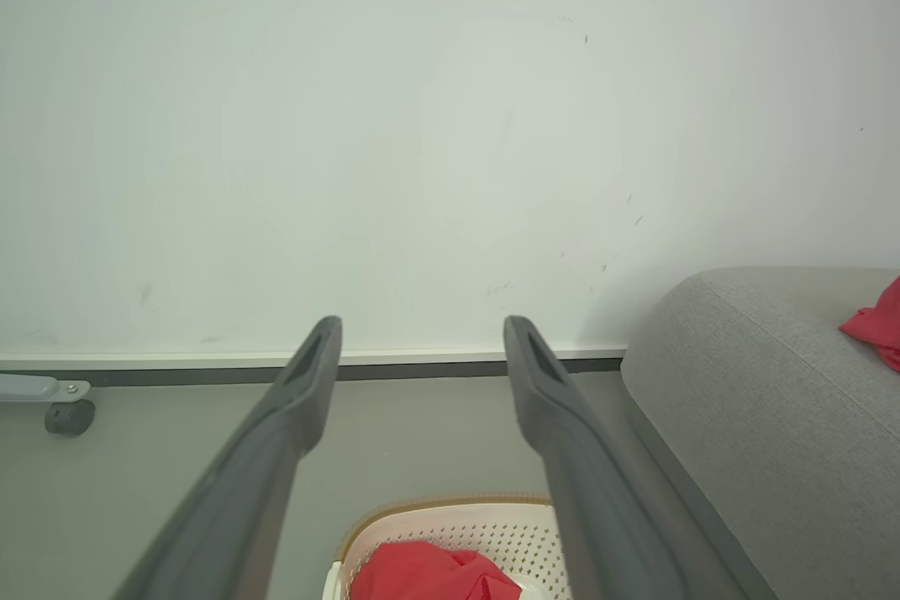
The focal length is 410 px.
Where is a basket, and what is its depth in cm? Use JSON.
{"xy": [499, 525], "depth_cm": 47.8}
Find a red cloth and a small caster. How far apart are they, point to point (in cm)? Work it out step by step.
Red cloth: pixel (413, 571), depth ~ 42.2 cm
Small caster: pixel (70, 416), depth ~ 57.5 cm
Offset in the image plane ~ 52.2 cm
Depth offset = 57.5 - 42.2 = 15.3 cm
Straight-line distance = sqrt(offset in the image plane**2 + depth offset**2) = sqrt(52.2**2 + 15.3**2) = 54.4 cm
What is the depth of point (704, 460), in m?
0.527
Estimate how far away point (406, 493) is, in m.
0.607
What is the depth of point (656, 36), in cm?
51.5
